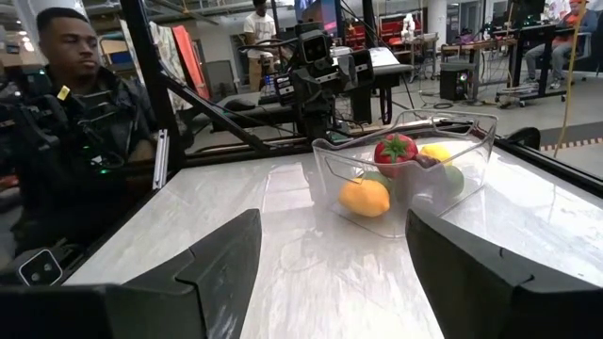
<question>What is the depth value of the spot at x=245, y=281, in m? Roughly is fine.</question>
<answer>0.09 meters.</answer>
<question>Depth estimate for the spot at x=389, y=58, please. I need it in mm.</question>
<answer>1188 millimeters.</answer>
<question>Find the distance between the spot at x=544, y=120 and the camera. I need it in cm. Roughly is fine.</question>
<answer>345 centimeters.</answer>
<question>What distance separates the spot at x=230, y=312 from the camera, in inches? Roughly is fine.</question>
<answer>3 inches.</answer>
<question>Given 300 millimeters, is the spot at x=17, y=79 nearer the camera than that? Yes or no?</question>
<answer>No.</answer>
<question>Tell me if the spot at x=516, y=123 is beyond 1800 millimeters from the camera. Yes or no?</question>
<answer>Yes.</answer>
